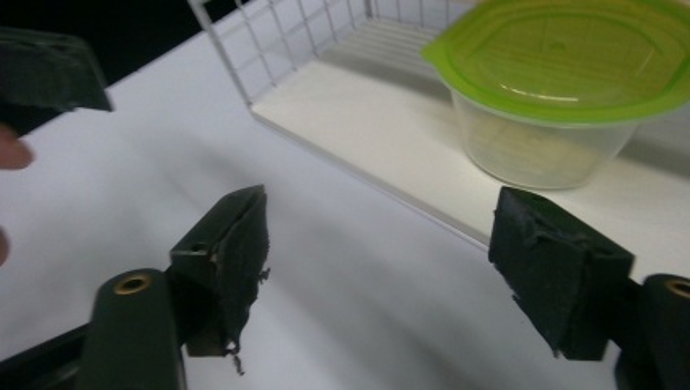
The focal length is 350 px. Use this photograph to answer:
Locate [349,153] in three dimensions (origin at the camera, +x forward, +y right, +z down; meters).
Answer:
(0.230, 0.004, -0.028)

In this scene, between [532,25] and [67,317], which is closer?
[532,25]

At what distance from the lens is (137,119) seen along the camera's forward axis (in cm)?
34.1

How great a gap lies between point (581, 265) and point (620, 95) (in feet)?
0.342

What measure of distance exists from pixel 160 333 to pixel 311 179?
18.9 centimetres

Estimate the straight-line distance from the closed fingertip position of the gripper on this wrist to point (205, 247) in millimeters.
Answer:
56

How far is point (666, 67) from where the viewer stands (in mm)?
135

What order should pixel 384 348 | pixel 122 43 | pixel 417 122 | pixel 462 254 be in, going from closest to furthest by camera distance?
1. pixel 384 348
2. pixel 462 254
3. pixel 417 122
4. pixel 122 43

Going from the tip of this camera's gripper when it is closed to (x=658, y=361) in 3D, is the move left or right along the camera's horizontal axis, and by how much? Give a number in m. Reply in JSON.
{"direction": "right", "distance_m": 0.040}

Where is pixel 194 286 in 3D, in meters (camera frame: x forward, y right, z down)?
(0.070, -0.029, 0.018)

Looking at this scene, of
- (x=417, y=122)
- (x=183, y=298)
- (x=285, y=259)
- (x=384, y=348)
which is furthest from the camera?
(x=417, y=122)

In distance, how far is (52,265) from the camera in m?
0.244

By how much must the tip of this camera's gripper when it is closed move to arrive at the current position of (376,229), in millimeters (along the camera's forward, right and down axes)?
(93, 10, 12)

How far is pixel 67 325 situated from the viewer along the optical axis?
210mm

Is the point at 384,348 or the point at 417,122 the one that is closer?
the point at 384,348

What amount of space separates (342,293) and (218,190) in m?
0.125

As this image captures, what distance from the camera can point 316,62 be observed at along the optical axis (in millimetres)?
305

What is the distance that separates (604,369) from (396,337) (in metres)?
0.082

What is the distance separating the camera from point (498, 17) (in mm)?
181

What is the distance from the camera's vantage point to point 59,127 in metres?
0.363

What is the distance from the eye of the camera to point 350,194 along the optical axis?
0.226 meters

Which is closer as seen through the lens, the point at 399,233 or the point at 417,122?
the point at 399,233

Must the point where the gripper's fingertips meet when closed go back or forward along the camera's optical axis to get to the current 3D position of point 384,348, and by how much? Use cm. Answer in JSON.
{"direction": "forward", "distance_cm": 5.2}

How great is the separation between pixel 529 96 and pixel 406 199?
8.5 centimetres

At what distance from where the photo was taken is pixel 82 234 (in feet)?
0.842

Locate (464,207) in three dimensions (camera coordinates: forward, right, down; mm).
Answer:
(186, 64, 6)

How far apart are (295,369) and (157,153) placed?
0.223 meters
